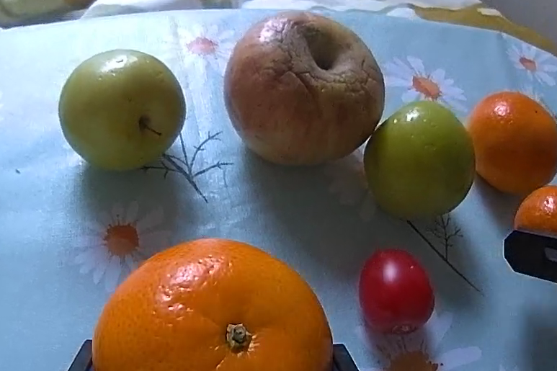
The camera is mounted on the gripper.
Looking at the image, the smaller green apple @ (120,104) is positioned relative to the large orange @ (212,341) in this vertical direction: up.
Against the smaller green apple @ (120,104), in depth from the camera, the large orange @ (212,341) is closer.
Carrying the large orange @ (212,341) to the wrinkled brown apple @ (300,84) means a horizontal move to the right in the frame.
